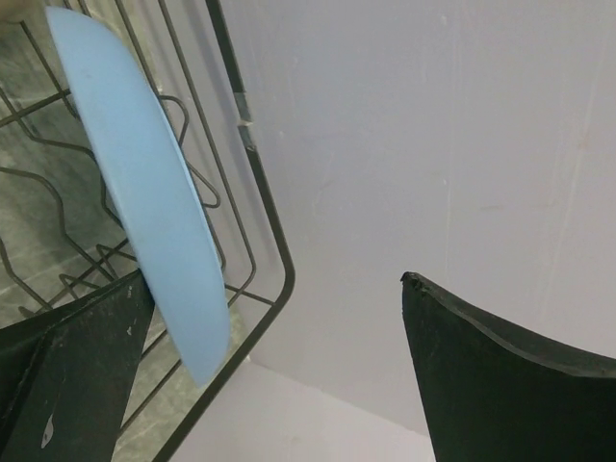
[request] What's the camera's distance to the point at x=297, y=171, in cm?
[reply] ~32.4 cm
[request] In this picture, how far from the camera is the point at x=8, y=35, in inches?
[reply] ~9.2 in
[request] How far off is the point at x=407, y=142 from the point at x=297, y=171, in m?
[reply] ~0.092 m
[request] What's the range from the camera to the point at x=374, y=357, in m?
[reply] ~0.402 m
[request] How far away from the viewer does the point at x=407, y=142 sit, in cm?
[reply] ~26.7 cm
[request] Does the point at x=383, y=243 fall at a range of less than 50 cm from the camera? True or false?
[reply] true
